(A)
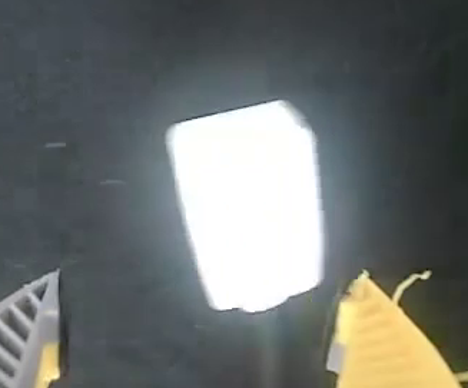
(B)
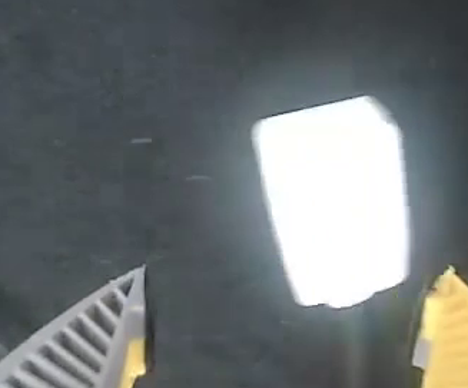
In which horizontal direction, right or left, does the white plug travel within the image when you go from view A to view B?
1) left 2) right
2
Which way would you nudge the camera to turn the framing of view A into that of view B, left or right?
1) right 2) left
2
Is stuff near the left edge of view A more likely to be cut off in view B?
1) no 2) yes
1
